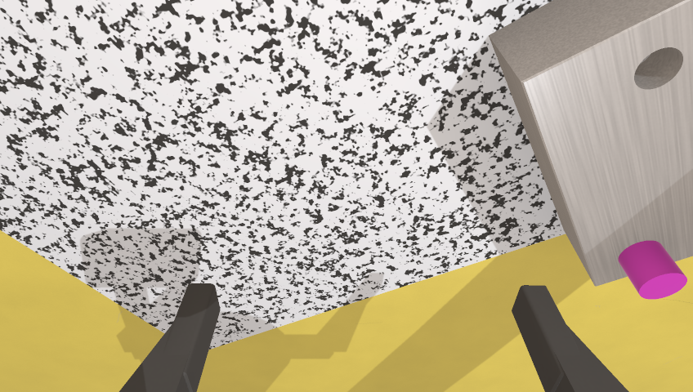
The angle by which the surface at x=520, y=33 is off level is 90°.
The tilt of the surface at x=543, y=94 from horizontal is 0°.
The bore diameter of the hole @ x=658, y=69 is 13 mm.
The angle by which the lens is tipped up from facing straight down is 42°.
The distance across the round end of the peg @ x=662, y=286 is 17 mm.
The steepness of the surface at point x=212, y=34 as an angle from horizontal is 0°.
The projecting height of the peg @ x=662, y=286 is 17 mm.
